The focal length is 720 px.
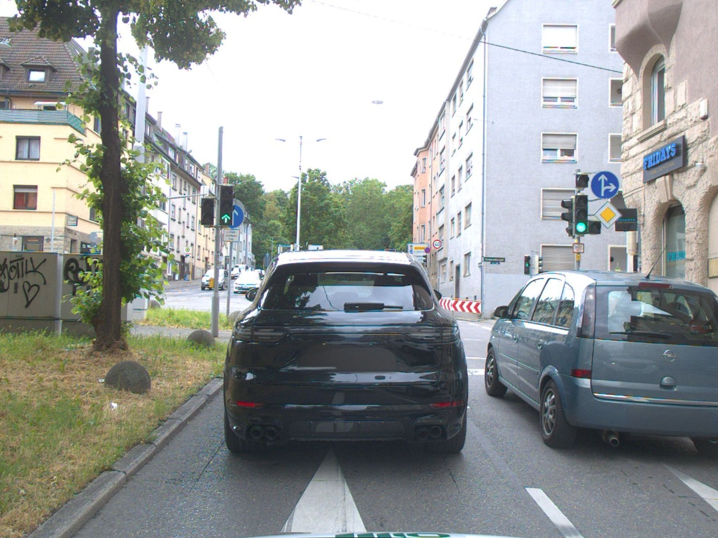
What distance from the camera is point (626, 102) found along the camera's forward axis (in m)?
18.1

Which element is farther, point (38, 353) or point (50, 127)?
point (50, 127)

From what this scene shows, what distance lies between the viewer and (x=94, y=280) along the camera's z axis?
10101 mm

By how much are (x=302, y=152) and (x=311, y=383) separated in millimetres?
42690

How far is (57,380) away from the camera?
26.3 ft

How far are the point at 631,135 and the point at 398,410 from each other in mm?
14616

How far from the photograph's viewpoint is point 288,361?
521 cm

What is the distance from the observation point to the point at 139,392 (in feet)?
25.2

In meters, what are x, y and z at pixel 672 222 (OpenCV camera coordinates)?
(7.04, -1.00, 16.28)

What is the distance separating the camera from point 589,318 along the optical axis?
20.7 feet

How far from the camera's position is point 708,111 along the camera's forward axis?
13938 millimetres

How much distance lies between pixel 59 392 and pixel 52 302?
5514 mm

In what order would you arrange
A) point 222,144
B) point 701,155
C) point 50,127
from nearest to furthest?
point 701,155
point 222,144
point 50,127

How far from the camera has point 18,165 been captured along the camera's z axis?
46.1 meters

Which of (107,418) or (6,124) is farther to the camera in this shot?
(6,124)

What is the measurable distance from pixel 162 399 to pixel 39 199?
142 ft

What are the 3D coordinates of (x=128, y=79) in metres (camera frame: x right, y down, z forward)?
(-3.10, -2.43, 9.71)

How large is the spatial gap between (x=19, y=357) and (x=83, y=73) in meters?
3.66

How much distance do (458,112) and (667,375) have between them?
4224 centimetres

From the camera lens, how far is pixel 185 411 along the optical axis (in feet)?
23.8

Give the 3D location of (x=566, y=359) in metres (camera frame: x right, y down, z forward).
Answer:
(1.86, 0.77, 6.51)

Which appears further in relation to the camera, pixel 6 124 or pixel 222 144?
pixel 6 124

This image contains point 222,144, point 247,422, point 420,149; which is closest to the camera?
point 247,422
